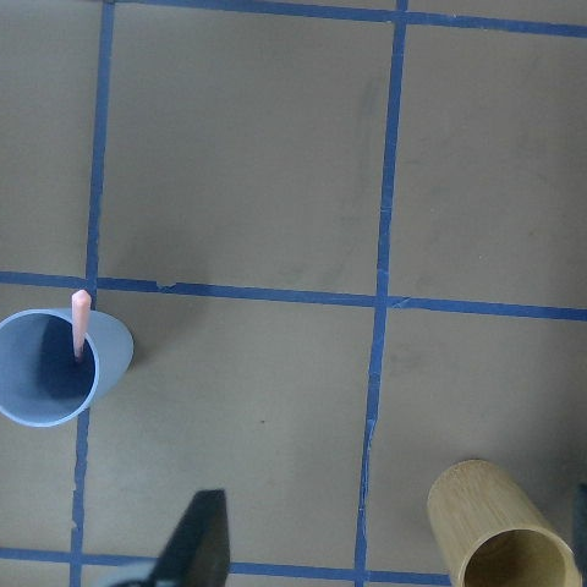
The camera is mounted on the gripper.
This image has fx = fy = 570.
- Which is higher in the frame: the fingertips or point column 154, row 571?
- the fingertips
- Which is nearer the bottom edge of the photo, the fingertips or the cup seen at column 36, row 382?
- the fingertips
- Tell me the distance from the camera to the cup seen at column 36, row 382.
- approximately 0.423m
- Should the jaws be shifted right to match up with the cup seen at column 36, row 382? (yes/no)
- no
